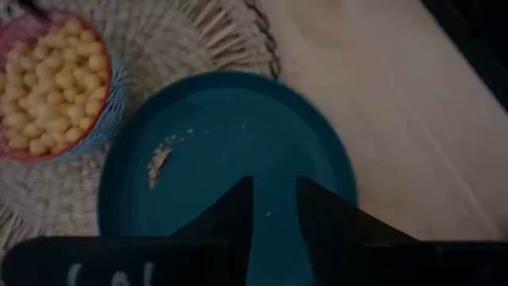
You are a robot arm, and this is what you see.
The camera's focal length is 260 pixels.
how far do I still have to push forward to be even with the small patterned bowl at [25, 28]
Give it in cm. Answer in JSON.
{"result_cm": 12.2}

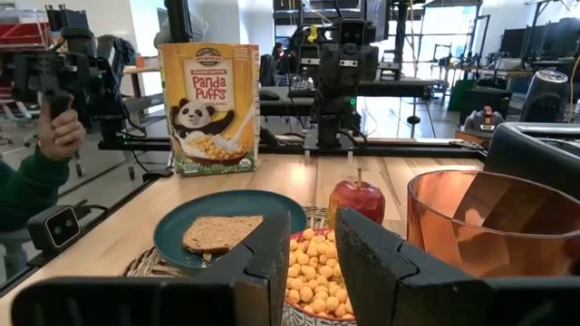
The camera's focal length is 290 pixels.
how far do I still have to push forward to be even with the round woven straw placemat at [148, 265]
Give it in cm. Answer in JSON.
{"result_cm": 19.2}

